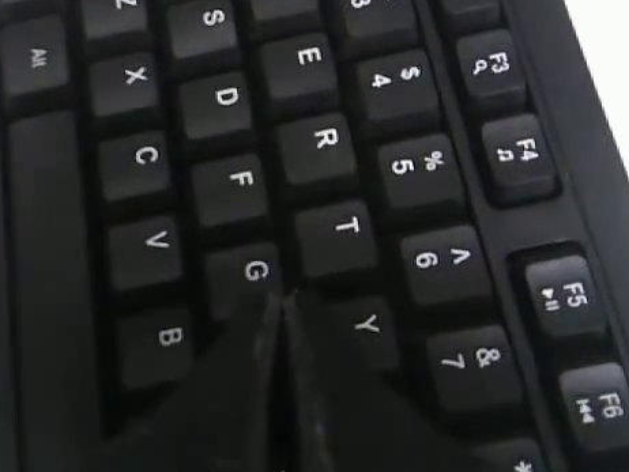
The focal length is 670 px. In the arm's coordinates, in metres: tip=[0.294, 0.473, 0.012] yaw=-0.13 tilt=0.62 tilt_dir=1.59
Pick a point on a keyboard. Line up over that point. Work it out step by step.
Keyboard: pixel (214, 97)
Spot straight below the gripper: (283, 376)
Gap right in the image: about -0.015 m
Gap up in the image: about 0.056 m
Image right, in the arm's axes = (cos(yaw), sin(yaw)) = (cos(-0.13), sin(-0.13)) = (0.992, -0.130)
Image up, in the arm's axes = (-sin(yaw), cos(yaw)) = (0.130, 0.992)
Move = gap right * image right + gap up * image up = -0.015 * (0.992, -0.130) + 0.056 * (0.130, 0.992) = (-0.008, 0.058) m
Goal = tip + move = (0.294, 0.473) + (-0.008, 0.058) = (0.286, 0.531) m
Distance to move = sqrt((-0.008)^2 + 0.058^2) = 0.059 m
Lined up before the move (within 0.02 m)? 0.059 >= 0.02, so no
